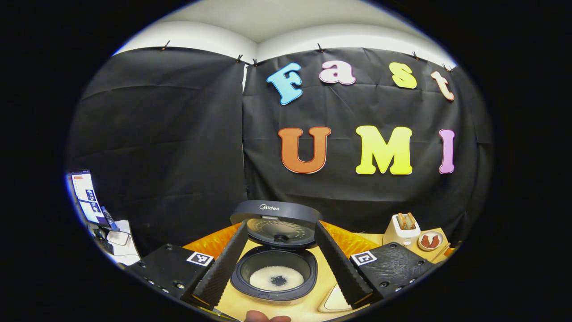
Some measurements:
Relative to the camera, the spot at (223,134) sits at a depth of 82.9 centimetres.
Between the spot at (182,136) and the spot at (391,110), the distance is 118.0 centimetres.
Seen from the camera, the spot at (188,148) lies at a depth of 66.9 centimetres.
